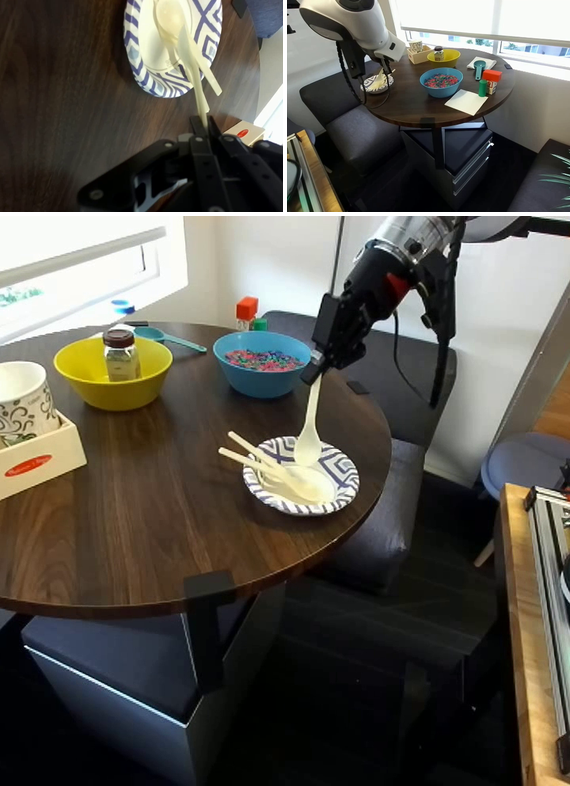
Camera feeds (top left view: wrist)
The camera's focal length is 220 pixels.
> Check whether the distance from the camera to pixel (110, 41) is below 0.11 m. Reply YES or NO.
NO
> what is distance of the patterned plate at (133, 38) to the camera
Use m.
0.192 m
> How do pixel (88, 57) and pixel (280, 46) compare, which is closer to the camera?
pixel (88, 57)
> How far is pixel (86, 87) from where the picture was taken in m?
0.224 m
